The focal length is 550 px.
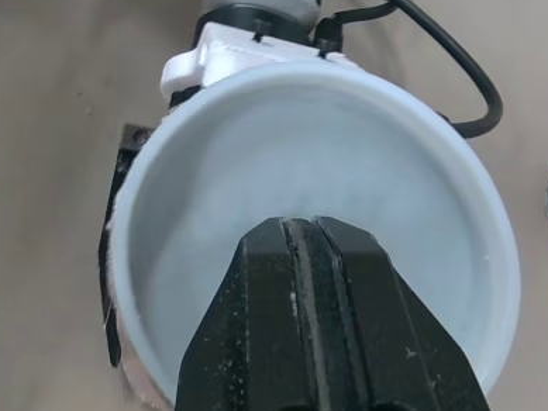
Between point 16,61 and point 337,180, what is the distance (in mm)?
191

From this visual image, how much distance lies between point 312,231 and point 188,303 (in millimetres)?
29

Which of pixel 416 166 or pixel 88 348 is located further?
pixel 88 348

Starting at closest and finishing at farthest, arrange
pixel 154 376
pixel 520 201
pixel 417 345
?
pixel 417 345 < pixel 154 376 < pixel 520 201

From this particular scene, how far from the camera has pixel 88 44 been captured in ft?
0.815

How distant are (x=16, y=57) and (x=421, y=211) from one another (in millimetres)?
206

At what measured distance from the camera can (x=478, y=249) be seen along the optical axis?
99 mm

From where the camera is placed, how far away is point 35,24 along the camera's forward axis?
9.61 inches

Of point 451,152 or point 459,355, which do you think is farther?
point 451,152

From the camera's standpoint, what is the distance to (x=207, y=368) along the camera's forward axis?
2.46 inches

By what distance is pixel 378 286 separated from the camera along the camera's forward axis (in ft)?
0.229

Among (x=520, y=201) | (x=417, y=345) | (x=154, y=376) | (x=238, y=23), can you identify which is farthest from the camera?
(x=520, y=201)

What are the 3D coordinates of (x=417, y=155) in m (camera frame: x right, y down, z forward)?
(0.027, -0.009, 0.104)

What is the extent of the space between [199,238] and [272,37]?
11.4cm

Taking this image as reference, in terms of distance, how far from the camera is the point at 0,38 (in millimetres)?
238

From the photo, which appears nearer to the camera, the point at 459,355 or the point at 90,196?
the point at 459,355

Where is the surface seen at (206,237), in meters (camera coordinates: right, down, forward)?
(-0.013, 0.006, 0.103)

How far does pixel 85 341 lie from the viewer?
0.215m

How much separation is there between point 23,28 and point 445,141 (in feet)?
0.702

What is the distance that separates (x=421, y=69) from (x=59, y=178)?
192 millimetres

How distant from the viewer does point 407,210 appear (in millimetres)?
105

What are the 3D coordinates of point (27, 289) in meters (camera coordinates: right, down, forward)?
(-0.097, 0.033, 0.214)

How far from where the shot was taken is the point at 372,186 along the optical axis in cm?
10.6
